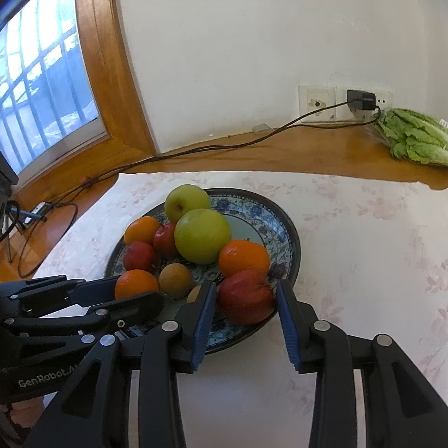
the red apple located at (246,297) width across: 1.2 inches.
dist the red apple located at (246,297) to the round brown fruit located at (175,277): 2.5 inches.
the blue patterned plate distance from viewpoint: 8.0 inches.
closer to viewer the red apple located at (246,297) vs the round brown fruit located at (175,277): The red apple.
